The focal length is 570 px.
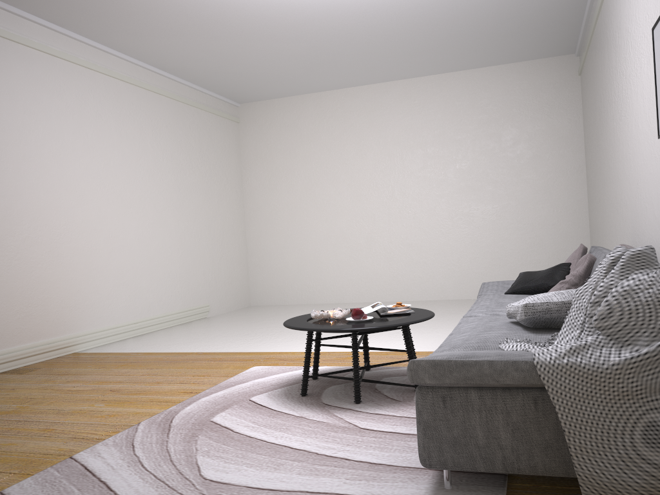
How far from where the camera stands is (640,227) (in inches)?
158

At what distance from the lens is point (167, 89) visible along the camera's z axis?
732cm

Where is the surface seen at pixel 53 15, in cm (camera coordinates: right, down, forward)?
(-280, -217, 534)

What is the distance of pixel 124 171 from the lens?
6454 millimetres

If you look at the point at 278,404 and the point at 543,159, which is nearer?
the point at 278,404

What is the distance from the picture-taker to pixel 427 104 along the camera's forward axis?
8169 mm

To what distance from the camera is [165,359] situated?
4909 mm

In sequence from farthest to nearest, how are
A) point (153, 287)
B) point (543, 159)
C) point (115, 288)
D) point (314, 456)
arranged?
point (543, 159), point (153, 287), point (115, 288), point (314, 456)

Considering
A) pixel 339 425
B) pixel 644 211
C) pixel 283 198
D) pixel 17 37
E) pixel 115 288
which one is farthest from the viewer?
pixel 283 198

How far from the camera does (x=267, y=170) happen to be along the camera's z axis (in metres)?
8.95

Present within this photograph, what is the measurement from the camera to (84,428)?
3.08 meters

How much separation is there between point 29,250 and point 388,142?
195 inches

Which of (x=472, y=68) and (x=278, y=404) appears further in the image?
(x=472, y=68)

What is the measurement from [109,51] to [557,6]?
480 cm

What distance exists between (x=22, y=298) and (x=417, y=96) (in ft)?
18.5

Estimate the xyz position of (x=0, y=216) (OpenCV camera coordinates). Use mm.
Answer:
(-3030, -275, 4916)

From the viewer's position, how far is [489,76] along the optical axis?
25.9 ft

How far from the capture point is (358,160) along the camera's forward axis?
8503 millimetres

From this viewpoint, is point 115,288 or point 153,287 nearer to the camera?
point 115,288

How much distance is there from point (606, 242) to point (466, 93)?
3166 mm

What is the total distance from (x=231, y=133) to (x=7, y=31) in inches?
156

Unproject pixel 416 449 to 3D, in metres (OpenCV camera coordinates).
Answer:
(0.27, 0.86, 2.44)

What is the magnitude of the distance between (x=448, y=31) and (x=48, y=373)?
5277mm
